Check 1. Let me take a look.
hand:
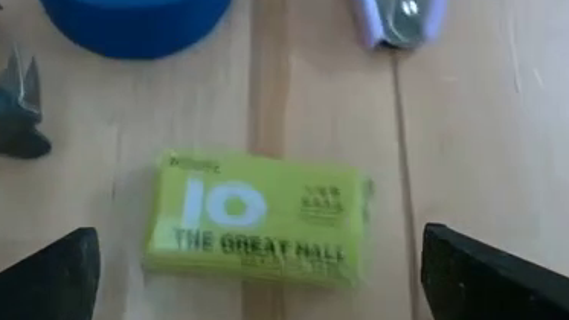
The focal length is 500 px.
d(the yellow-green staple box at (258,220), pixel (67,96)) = 2.6 in
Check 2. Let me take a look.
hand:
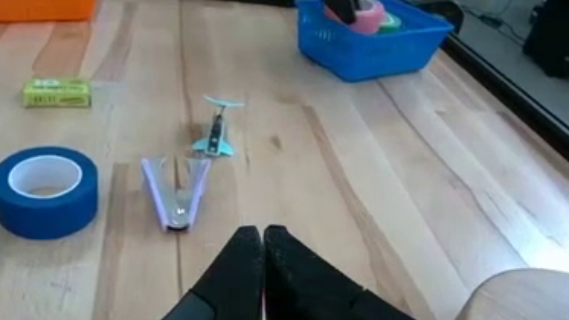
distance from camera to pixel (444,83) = 23.0 in
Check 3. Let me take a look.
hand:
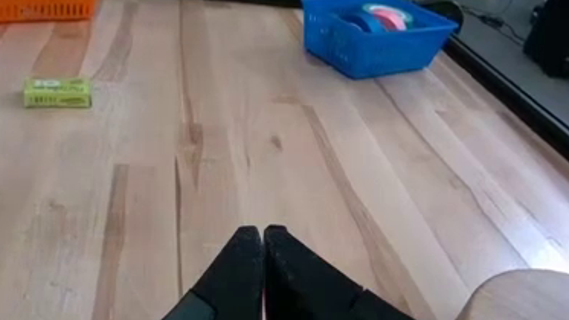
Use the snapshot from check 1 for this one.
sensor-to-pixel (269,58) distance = 5.9 in
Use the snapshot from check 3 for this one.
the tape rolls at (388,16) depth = 21.8 in
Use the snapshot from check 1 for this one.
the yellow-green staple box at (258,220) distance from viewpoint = 4.6 in
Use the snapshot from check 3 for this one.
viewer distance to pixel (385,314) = 2.7 in
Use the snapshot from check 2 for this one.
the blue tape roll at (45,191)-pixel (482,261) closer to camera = the blue tape roll at (45,191)
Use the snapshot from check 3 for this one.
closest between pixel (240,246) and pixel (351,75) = pixel (240,246)
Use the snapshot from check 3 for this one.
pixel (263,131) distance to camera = 16.5 in
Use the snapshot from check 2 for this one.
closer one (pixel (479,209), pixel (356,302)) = pixel (356,302)
